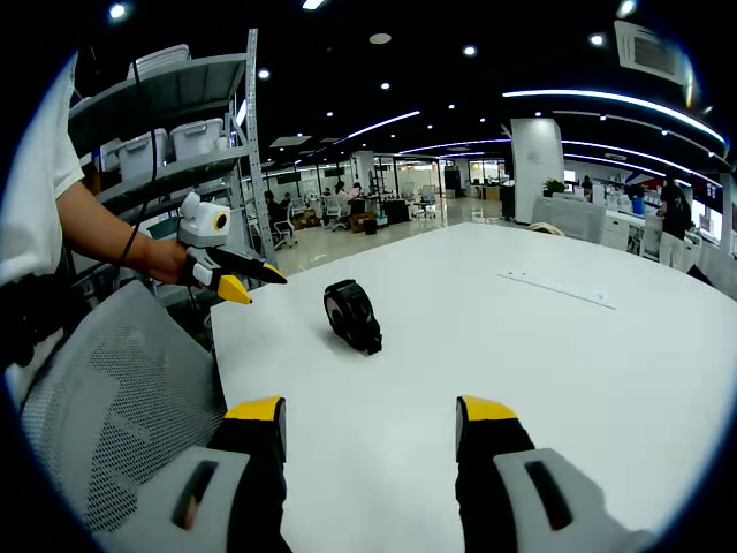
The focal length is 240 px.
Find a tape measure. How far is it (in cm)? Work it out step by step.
Location: (354, 313)
Edge pixels: (339, 283), (364, 352)
Apparent size = sqrt((364 - 339)^2 + (352 - 283)^2) = 73 px
True size: about 10.2 cm
Depth = focal length * true size / apparent size = 240 * 10.2 / 73 = 33.5 cm
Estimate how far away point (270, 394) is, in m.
0.26
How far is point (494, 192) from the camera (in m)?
5.07
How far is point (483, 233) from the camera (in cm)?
90.9
